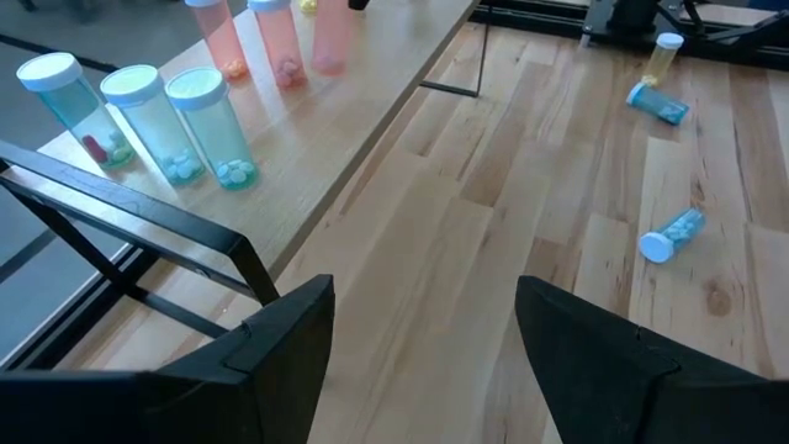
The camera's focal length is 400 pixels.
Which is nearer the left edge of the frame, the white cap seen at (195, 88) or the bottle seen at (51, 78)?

the bottle

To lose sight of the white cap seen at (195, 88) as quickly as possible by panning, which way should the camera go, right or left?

right

